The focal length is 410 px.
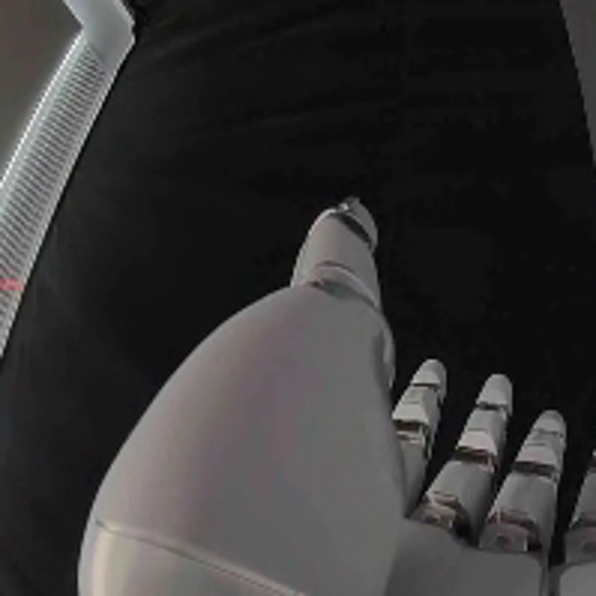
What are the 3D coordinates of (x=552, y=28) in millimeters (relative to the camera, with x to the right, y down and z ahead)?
(548, -466, 678)

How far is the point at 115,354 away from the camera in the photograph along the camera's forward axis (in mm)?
898

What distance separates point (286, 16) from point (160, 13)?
770 millimetres

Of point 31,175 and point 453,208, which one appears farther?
point 31,175

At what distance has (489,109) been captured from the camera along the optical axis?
682 mm

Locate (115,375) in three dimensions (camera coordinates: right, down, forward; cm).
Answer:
(-42.5, 14.7, 87.6)

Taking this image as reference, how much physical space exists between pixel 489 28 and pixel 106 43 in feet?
4.88

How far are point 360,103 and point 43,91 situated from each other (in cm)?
123.2

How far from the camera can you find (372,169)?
75.1cm

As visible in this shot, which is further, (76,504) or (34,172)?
(34,172)

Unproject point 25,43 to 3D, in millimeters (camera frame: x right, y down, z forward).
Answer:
(-997, -716, 1144)

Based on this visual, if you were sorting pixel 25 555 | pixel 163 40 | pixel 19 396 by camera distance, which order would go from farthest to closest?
1. pixel 163 40
2. pixel 19 396
3. pixel 25 555

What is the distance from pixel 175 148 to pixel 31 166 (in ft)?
2.18

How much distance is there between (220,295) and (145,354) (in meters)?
0.21

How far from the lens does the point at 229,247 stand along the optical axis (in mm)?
847

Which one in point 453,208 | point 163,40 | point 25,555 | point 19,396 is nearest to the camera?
point 453,208

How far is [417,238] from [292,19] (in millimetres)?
733

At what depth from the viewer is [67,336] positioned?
1.01 m

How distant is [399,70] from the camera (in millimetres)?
815

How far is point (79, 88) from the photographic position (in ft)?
4.49

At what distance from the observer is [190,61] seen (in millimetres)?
1224

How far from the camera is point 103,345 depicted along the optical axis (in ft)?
3.04

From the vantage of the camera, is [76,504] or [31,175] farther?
[31,175]
